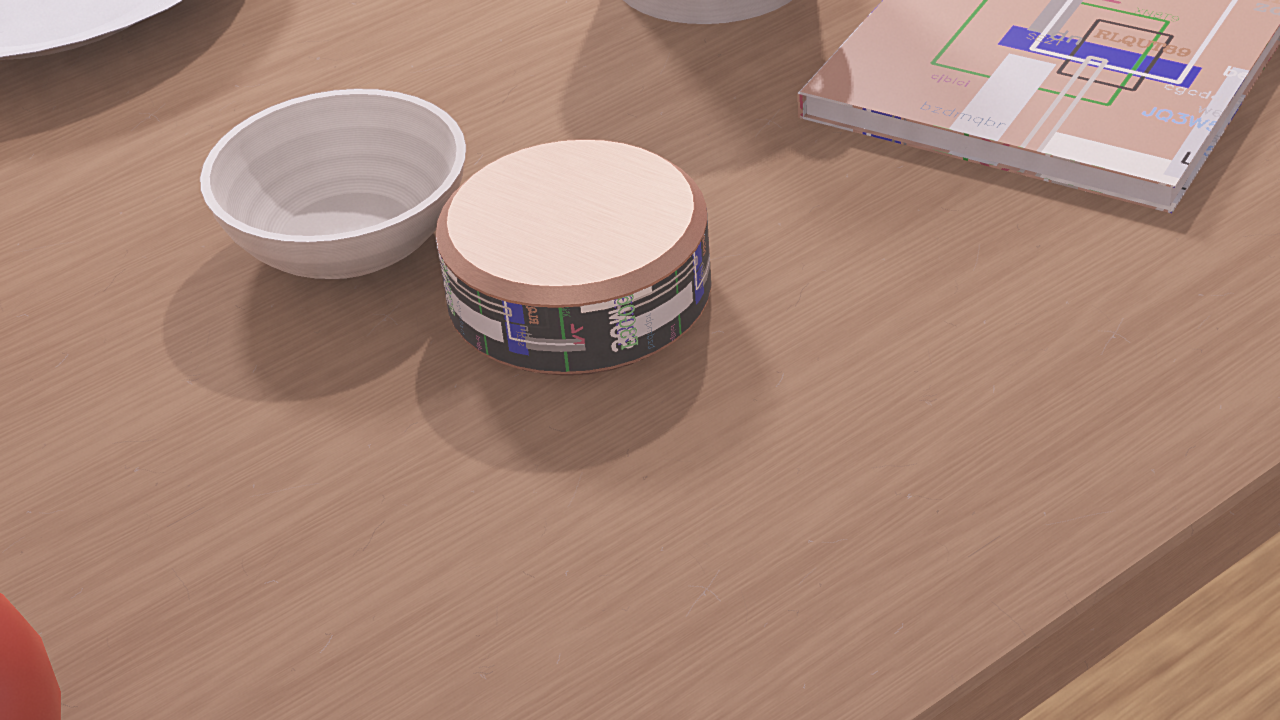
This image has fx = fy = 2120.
How far back from the lens is the point at <691, 579>? [m] A rough figure will do.
0.58 m.
Let me know the depth of the can at <575, 257>. [m] A rough figure will do.
0.64 m.
From this vantage point, how far off is the bowl at <335, 181>? [m] A rough figure will do.
0.73 m.
